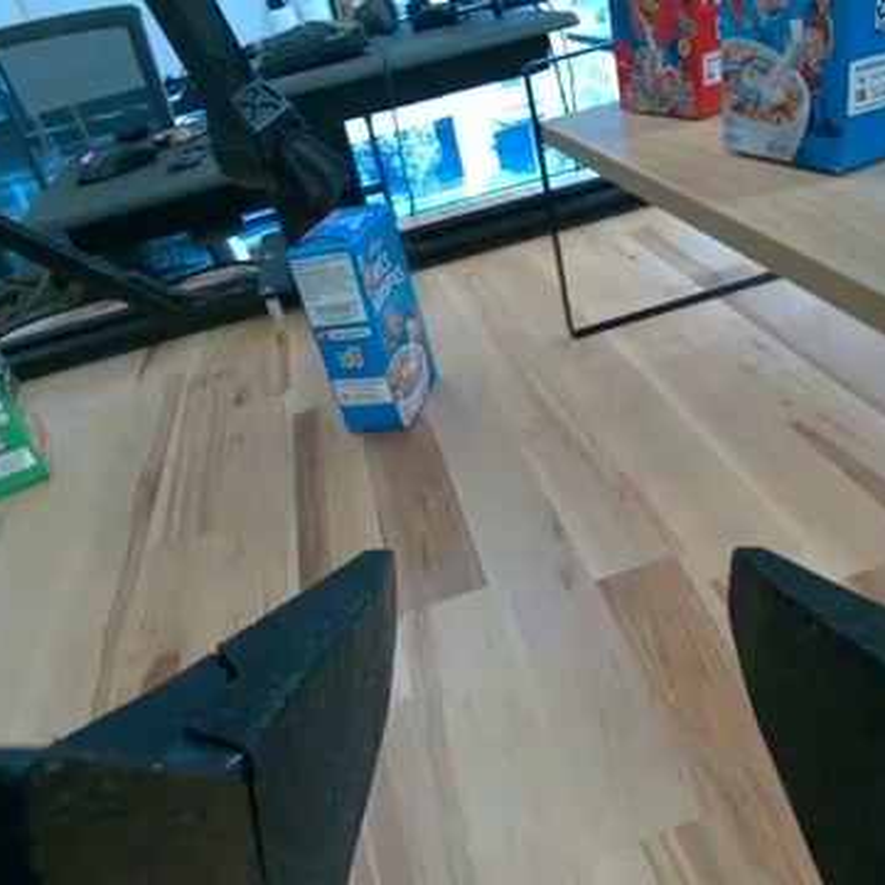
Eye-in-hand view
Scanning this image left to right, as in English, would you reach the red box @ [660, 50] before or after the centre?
after

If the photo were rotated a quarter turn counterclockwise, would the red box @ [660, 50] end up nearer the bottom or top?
top

